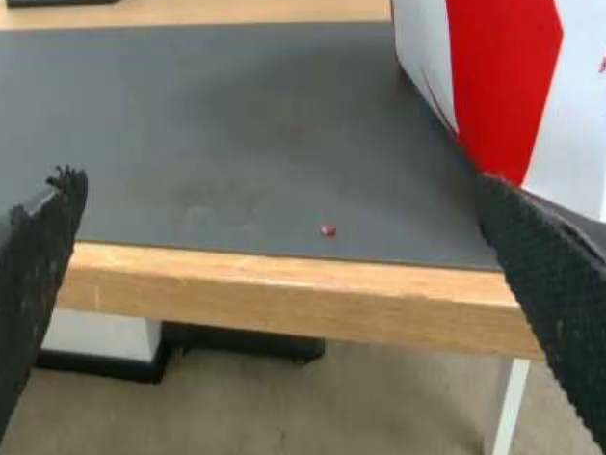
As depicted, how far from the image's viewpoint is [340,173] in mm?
312

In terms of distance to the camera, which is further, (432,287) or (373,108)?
(373,108)

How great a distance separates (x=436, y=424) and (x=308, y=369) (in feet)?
1.049

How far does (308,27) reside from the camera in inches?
22.71

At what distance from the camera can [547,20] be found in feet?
0.676

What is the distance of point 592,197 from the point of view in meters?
0.216

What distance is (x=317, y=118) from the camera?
375 millimetres

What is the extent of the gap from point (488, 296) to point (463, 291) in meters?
0.011

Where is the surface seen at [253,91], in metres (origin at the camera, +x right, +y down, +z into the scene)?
(-0.045, -0.093, 0.418)

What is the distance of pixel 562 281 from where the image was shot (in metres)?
0.101

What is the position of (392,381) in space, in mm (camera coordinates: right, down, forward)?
(222, 291, 1252)

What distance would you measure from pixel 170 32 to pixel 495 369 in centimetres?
107.9

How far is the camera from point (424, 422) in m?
1.169

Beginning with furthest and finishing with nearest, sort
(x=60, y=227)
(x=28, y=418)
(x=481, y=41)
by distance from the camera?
(x=28, y=418) > (x=481, y=41) > (x=60, y=227)

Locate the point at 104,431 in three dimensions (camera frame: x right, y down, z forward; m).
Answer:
(-0.484, 0.373, 1.114)

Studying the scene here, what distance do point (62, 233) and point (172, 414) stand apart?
1.135 meters

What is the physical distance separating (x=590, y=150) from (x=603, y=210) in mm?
21

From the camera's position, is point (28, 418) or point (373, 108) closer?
point (373, 108)

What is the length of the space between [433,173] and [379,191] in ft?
0.137

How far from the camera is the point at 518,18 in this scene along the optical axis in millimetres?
216

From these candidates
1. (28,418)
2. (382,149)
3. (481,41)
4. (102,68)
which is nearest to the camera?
(481,41)

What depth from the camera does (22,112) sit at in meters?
0.394

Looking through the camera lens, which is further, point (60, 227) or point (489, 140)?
point (489, 140)
